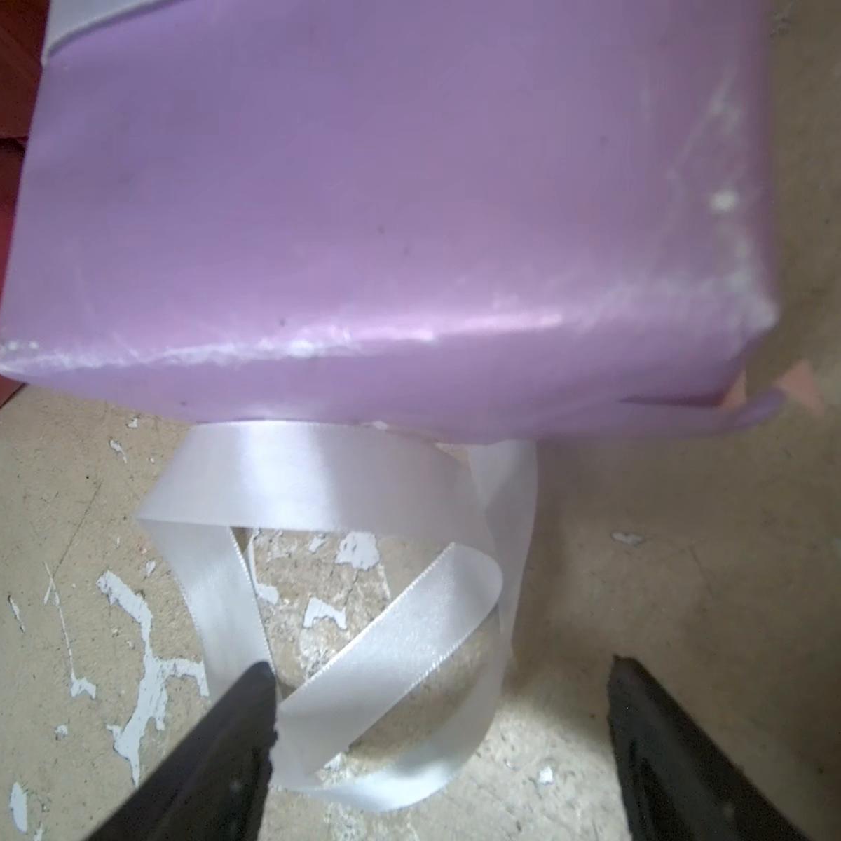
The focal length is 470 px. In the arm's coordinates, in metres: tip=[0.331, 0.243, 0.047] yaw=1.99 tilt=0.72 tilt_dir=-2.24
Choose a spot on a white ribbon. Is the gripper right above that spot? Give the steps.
White ribbon: at (389, 633)
Spot straight below the gripper: (492, 641)
Gap right in the picture ≈ -0.029 m
Gap up in the picture ≈ 0.001 m
Picture right, in the arm's axes = (cos(yaw), sin(yaw)) = (cos(1.99), sin(1.99)) = (-0.407, 0.913)
Picture up, in the arm's axes = (-sin(yaw), cos(yaw)) = (-0.913, -0.407)
Move = gap right × picture right + gap up × picture up = -0.029 × (-0.407, 0.913) + 0.001 × (-0.913, -0.407) = (0.011, -0.027) m
New position = tip + move = (0.331, 0.243) + (0.011, -0.027) = (0.342, 0.216) m
Length of the move = √(0.011² + (-0.027)²) = 0.029 m
Lined up (within 0.02 m)? 0.029 ≥ 0.02, so no
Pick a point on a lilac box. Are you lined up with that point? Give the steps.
Lilac box: at (389, 204)
Spot straight below the gripper: (492, 641)
Gap right in the picture ≈ 0.008 m, ignoring height (the point only appears left of the landing spot because of the viewpoint)
Gap up in the picture ≈ 0.074 m
Picture right, in the arm's axes = (cos(yaw), sin(yaw)) = (cos(1.99), sin(1.99)) = (-0.407, 0.913)
Picture up, in the arm's axes = (-sin(yaw), cos(yaw)) = (-0.913, -0.407)
Move = gap right × picture right + gap up × picture up = 0.008 × (-0.407, 0.913) + 0.074 × (-0.913, -0.407) = (-0.071, -0.023) m
New position = tip + move = (0.331, 0.243) + (-0.071, -0.023) = (0.260, 0.220) m
Length of the move = √((-0.071)² + (-0.023)²) = 0.075 m
Lined up (within 0.02 m)? 0.075 ≥ 0.02, so no
